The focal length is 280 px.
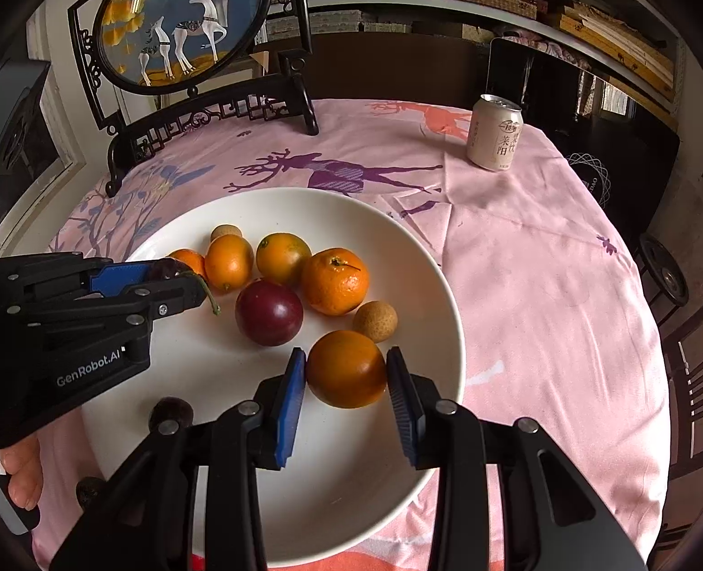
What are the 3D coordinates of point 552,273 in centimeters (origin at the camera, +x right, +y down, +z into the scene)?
(17.1, -1.1, 19.2)

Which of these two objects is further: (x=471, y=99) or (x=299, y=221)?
(x=471, y=99)

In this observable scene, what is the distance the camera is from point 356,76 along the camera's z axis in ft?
2.710

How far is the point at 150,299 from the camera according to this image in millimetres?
93

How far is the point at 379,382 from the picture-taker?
11.4 centimetres

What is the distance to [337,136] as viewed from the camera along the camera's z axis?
1.165ft

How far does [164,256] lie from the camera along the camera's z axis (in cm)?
19.5

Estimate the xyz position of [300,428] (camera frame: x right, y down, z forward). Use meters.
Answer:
(-0.028, 0.078, 0.135)

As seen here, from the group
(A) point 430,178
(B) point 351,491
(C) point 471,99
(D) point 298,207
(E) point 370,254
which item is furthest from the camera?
(C) point 471,99

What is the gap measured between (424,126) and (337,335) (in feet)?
1.289

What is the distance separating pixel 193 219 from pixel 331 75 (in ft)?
3.217

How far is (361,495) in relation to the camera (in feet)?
0.334

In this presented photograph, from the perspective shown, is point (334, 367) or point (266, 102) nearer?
point (334, 367)

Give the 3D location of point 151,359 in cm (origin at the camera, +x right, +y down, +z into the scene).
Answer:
(-14.3, 5.4, 15.7)

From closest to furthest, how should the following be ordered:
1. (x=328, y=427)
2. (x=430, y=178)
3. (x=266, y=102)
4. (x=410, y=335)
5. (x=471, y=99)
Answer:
(x=328, y=427)
(x=410, y=335)
(x=430, y=178)
(x=266, y=102)
(x=471, y=99)

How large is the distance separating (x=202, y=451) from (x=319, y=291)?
0.108 metres

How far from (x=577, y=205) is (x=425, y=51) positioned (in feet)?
2.782

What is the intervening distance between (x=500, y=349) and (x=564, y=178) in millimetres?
305

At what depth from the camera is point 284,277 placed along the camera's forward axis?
6.70 inches

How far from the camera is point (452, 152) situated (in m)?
0.321

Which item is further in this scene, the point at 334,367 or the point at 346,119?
the point at 346,119

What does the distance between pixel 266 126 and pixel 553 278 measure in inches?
18.22

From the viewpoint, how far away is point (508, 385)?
0.146 metres
